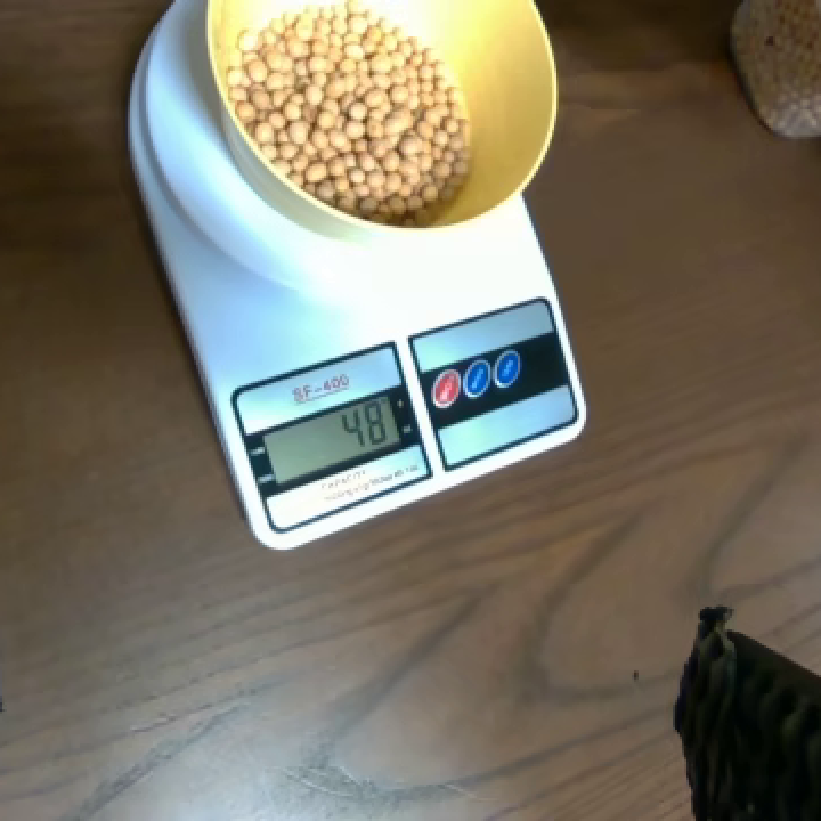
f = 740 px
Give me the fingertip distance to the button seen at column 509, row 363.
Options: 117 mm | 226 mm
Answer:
226 mm
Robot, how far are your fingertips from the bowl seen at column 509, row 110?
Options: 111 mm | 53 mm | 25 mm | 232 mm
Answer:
232 mm
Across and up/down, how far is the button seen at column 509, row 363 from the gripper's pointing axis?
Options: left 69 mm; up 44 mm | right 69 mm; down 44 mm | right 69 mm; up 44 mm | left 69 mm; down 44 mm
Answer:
right 69 mm; down 44 mm
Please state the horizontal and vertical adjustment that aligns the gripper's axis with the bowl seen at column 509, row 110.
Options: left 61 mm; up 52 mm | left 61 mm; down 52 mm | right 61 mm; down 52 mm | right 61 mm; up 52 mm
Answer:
right 61 mm; up 52 mm
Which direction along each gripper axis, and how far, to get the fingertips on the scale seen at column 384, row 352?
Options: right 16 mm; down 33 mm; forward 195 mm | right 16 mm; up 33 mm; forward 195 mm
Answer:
right 16 mm; down 33 mm; forward 195 mm
